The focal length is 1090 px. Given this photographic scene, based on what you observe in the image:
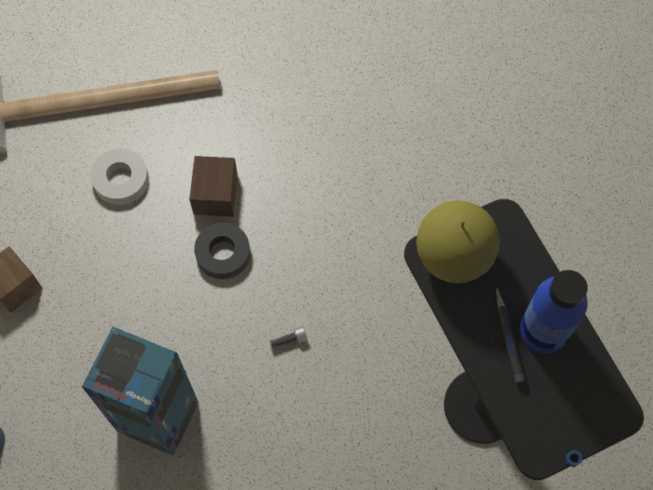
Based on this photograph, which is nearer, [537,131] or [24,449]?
[24,449]

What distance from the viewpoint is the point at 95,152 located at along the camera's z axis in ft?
4.637

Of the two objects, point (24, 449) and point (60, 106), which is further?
point (60, 106)

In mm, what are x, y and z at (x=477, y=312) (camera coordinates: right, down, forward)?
(143, 63, 1029)

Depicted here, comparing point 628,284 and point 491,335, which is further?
point 628,284

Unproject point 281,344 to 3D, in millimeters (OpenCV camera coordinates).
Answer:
(-54, 118, 1300)

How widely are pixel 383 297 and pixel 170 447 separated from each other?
313mm

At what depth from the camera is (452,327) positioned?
40.31 inches

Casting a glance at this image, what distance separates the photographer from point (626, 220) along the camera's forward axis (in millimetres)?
1376

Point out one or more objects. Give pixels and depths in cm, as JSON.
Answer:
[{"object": "pen", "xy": [509, 340], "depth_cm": 100.9}]

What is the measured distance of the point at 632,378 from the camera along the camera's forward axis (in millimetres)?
1297

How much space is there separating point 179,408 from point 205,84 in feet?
1.479

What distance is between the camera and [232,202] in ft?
4.449

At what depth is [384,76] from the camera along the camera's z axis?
4.778ft

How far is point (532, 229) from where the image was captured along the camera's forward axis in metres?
1.062

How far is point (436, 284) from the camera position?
1040mm

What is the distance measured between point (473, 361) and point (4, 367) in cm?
59.7

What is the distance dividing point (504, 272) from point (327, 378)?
1.085 feet
